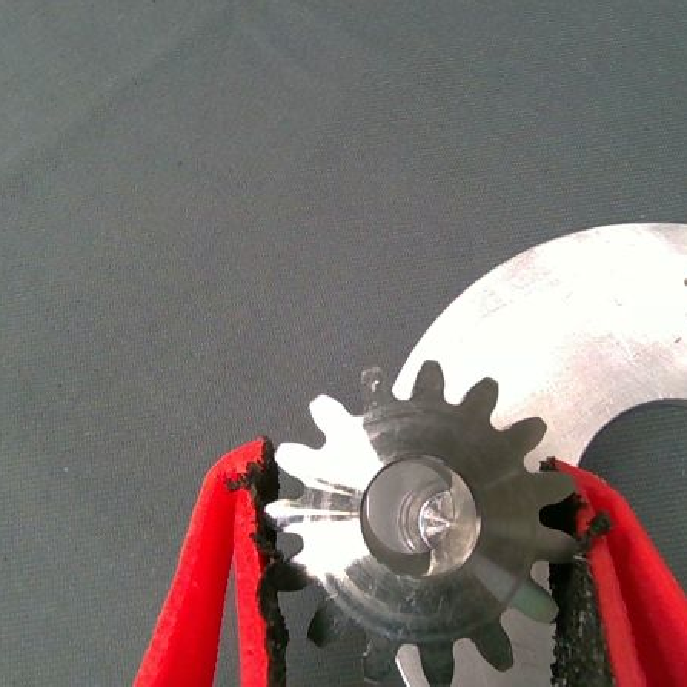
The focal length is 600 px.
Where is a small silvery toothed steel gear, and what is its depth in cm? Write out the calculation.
Position in the image: (417, 517)
Opposite edges: (375, 370), (468, 638)
Apparent size = √((468 − 375)² + (638 − 370)²) = 284 px
Physical size ≈ 3.8 cm
Distance = focal length × physical size ÷ apparent size = 600 × 3.8 ÷ 284 = 8.0 cm
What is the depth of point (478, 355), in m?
0.13
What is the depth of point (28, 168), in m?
0.16
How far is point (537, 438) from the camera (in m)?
0.08
